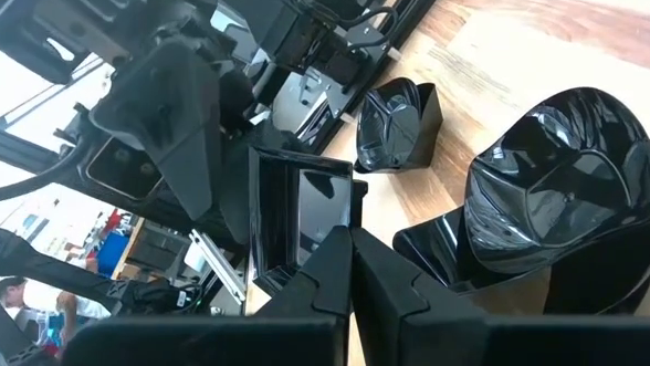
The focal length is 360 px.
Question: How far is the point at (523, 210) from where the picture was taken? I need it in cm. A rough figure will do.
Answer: 16 cm from the camera.

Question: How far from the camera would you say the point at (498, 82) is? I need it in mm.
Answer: It's roughly 295 mm from the lens.

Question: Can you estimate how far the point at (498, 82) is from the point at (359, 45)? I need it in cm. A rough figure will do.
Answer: That's roughly 24 cm.

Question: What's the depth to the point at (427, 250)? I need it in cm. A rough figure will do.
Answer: I'd say 19 cm.

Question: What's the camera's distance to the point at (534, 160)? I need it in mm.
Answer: About 172 mm.

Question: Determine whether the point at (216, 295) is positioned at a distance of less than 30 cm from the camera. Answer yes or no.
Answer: no

